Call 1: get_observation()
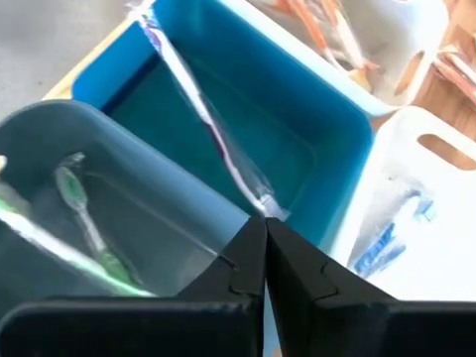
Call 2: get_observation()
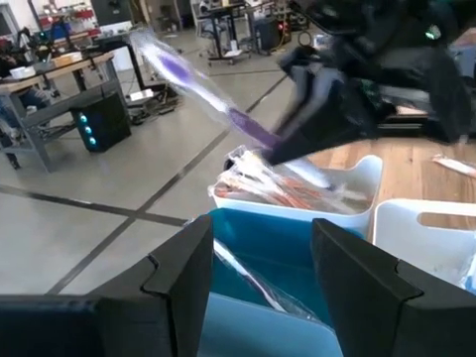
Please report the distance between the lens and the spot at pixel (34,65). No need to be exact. 3035 mm
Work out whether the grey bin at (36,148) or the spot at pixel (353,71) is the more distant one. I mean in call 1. The spot at pixel (353,71)
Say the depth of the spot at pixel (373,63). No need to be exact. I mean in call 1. 318 mm
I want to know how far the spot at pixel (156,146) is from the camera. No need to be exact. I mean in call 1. 257 mm
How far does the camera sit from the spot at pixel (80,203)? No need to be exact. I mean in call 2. 2495 mm
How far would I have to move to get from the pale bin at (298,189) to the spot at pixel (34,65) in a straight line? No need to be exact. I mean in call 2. 3480 mm
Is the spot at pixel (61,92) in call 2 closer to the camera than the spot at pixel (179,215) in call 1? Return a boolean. False
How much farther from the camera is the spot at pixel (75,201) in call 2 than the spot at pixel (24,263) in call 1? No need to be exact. 2302 mm
